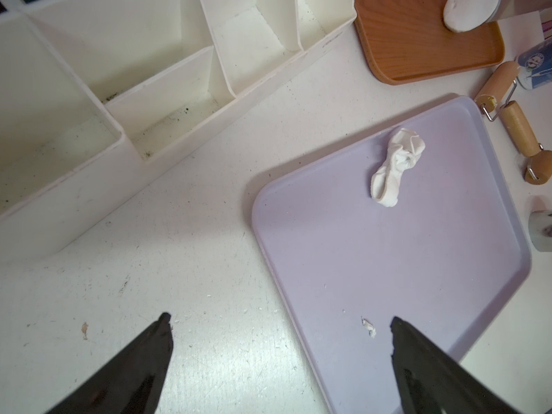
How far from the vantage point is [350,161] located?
10.14 inches

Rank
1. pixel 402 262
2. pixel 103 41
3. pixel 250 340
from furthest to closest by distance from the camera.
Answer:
pixel 402 262 → pixel 250 340 → pixel 103 41

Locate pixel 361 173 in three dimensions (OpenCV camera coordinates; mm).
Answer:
(97, -36, 261)

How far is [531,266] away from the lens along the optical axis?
13.64 inches

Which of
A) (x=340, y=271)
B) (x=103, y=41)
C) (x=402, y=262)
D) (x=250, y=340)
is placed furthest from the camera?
(x=402, y=262)

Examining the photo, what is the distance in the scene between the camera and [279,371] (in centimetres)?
20.8

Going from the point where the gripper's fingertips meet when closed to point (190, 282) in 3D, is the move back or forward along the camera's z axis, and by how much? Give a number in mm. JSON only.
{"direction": "forward", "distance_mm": 94}

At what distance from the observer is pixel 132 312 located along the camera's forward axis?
0.175 meters

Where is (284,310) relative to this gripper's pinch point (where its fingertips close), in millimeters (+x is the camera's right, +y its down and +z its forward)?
(7, 40, 119)

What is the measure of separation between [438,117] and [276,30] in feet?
0.830

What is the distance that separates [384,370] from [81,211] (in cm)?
29.8

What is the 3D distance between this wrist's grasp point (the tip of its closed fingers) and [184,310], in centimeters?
12.1

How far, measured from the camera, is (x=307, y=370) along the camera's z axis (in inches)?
8.54

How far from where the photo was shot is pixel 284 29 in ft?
0.667

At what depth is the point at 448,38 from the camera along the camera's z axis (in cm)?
34.4

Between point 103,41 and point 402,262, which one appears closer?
point 103,41

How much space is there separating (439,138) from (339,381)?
0.308 metres

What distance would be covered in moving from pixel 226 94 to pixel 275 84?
0.058 metres

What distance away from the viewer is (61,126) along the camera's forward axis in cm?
16.0

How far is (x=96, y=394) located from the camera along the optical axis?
0.200ft

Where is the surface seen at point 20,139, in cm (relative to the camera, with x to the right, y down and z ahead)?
(-16.0, -3.9, 14.5)

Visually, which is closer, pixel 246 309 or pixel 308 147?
pixel 246 309

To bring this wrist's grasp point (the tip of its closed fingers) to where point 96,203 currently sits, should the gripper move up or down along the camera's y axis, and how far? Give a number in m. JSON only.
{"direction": "up", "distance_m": 0.051}

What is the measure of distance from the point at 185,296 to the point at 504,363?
0.424m

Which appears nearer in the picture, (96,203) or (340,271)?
(96,203)

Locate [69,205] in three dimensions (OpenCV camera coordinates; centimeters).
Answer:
(-10.4, -0.1, 11.7)

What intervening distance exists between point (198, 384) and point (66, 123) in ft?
0.674
